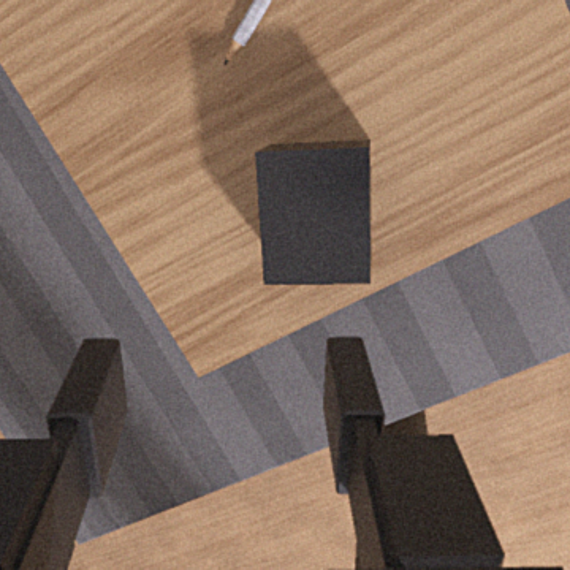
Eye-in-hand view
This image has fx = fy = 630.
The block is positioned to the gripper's right.
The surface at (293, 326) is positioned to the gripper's right.
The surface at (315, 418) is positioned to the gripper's right.
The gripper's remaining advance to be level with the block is 6.5 inches.
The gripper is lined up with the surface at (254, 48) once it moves 0.2 inches to the right and 1.8 inches up.
